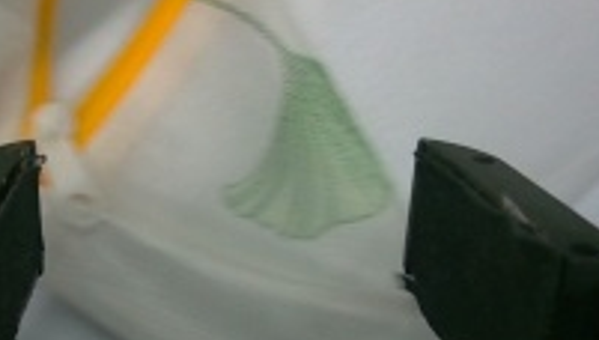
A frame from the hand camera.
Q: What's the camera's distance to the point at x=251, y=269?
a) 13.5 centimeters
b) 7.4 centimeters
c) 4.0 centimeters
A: a
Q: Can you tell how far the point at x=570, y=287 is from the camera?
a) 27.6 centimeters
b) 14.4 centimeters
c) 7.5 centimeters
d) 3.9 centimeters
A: c
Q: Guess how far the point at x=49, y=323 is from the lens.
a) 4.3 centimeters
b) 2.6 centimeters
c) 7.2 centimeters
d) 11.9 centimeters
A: d
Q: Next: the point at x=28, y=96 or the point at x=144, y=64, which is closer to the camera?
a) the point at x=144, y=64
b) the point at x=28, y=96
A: b
